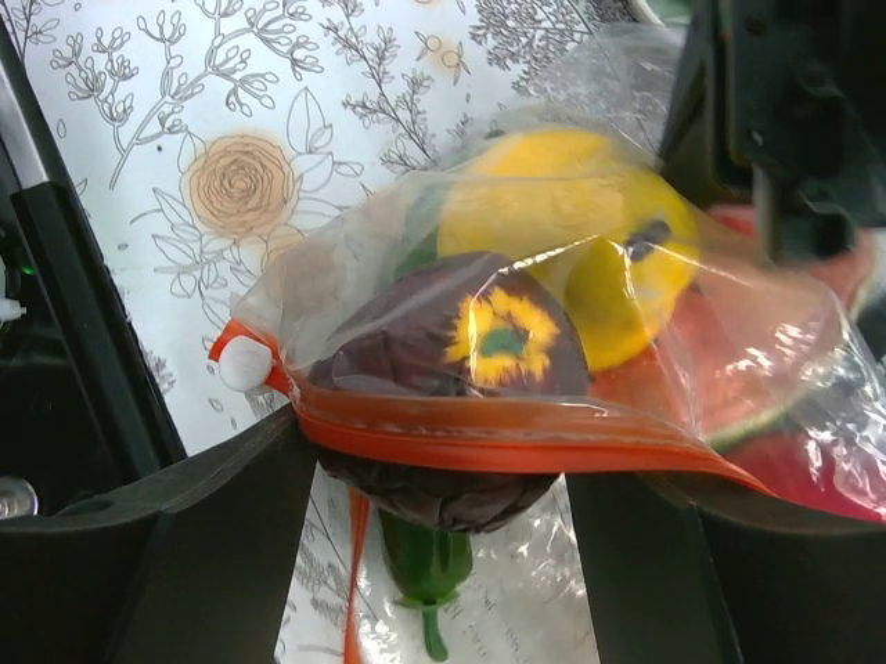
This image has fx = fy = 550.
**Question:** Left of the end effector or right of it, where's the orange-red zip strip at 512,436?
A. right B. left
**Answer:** A.

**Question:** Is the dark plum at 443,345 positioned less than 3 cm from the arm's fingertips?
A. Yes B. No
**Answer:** B.

